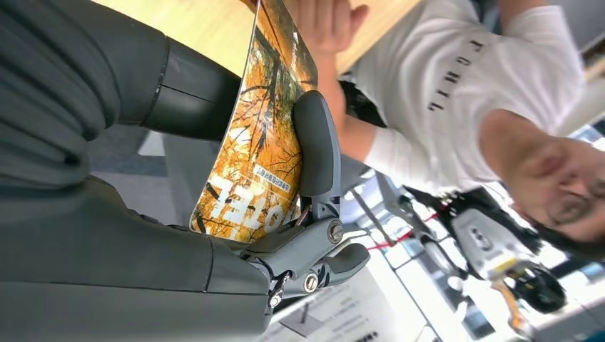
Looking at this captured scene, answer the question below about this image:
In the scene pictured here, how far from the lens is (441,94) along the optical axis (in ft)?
2.292

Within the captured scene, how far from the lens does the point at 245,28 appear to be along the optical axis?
43.5 cm

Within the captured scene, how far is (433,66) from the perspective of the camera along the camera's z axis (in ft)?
2.305

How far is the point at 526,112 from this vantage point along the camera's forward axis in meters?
0.631

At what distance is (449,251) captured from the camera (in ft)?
5.617

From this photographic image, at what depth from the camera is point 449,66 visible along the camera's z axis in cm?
69.0
